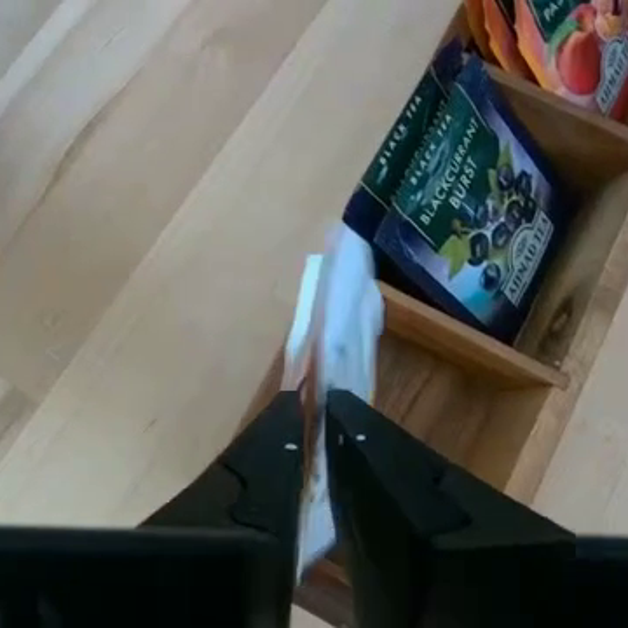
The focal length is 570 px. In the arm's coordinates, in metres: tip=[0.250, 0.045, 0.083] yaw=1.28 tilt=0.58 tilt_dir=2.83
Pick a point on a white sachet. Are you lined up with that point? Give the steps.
White sachet: pixel (332, 341)
Where the gripper would land: (272, 433)
Error right in the image ≈ 0.008 m
Error up in the image ≈ 0.016 m
Image right, in the arm's axes = (cos(yaw), sin(yaw)) = (cos(1.28), sin(1.28)) = (0.287, 0.958)
Image up, in the arm's axes = (-sin(yaw), cos(yaw)) = (-0.958, 0.287)
Move = error right × image right + error up × image up = 0.008 × (0.287, 0.958) + 0.016 × (-0.958, 0.287) = (-0.013, 0.012) m
New position = tip + move = (0.250, 0.045) + (-0.013, 0.012) = (0.237, 0.057) m
Distance to move = √((-0.013)² + 0.012²) = 0.018 m
Lined up (within 0.02 m)? 0.018 < 0.02, so yes
